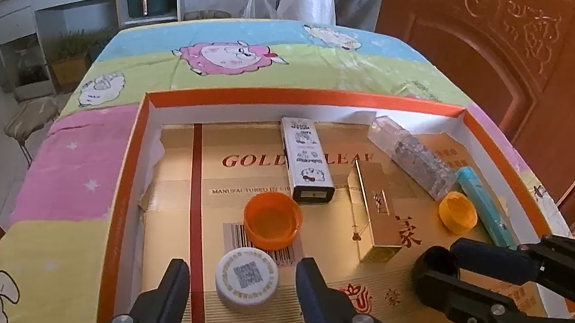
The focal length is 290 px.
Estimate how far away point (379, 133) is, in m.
0.21
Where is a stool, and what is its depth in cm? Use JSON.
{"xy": [37, 112], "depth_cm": 88.7}
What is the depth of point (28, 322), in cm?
11.0
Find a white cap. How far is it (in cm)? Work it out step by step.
Location: (246, 273)
Endpoints: (219, 296), (272, 259)
Span in the image = √((272 − 219)² + (296 − 259)²) = 65 px
Actual span ≈ 2.9 cm
Depth = focal length × actual span / span in the image = 290 × 2.9 / 65 = 12.9 cm
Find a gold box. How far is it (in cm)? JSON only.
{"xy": [375, 223], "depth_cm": 14.2}
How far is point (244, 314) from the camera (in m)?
0.13
